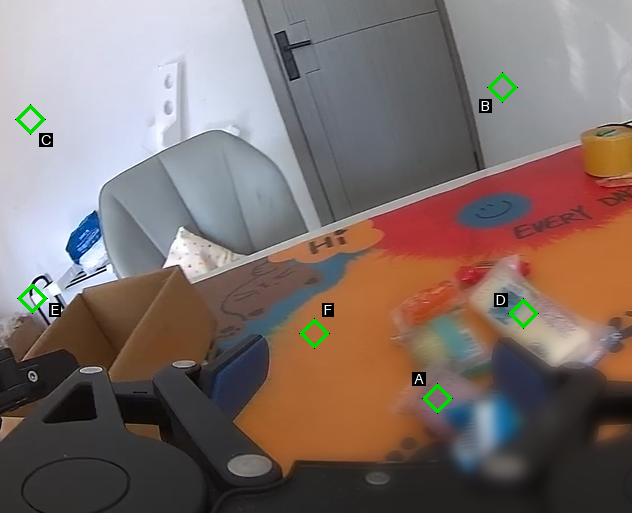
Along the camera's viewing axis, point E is 73.8 in out.
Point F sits 16.1 in from the camera.
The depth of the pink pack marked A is 10.0 in.
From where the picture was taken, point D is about 11.0 in away.
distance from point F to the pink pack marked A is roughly 6.8 in
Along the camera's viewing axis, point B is 58.5 in out.
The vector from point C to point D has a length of 92.7 in.
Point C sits 70.5 in from the camera.
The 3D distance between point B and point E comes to 94.8 in.
